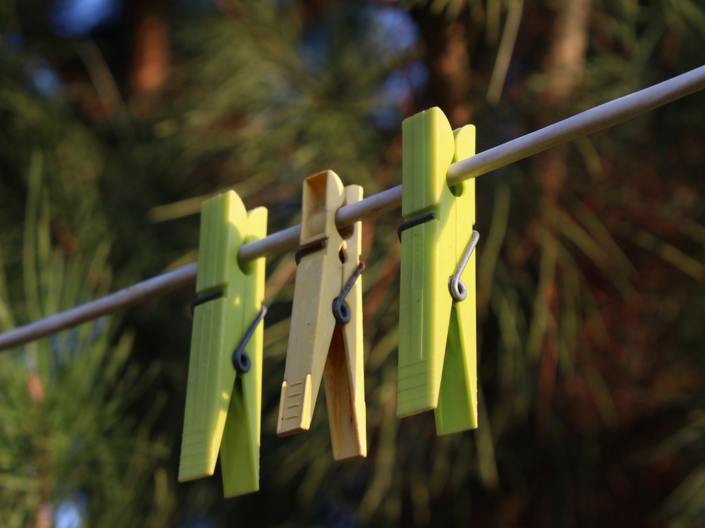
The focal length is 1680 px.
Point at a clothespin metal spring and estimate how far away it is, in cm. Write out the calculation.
Location: (458, 274)
Edge pixels: (454, 300), (474, 231)
Size in the image = √((474 - 454)² + (300 - 231)²) = 72 px
Physical size ≈ 1.7 cm
Distance from the camera = focal length × physical size / size in the image = 1680 × 1.7 / 72 = 39.7 cm
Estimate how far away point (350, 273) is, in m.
0.417
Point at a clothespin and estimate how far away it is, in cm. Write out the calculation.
Location: (436, 273)
Edge pixels: (433, 108), (441, 433)
Size in the image = √((441 - 433)² + (433 - 108)²) = 325 px
Physical size ≈ 7.6 cm
Distance from the camera = focal length × physical size / size in the image = 1680 × 7.6 / 325 = 39.3 cm
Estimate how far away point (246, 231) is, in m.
0.452
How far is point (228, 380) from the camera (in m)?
0.424
